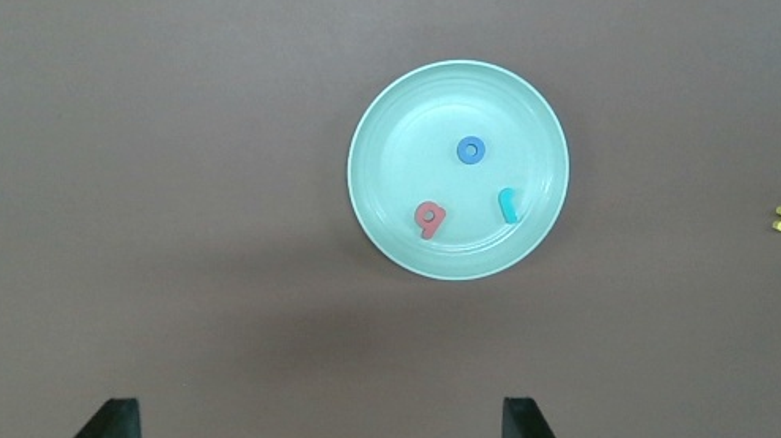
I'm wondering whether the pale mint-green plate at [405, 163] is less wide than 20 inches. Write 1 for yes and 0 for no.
1

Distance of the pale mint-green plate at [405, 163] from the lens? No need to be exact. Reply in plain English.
It's about 22 inches away.

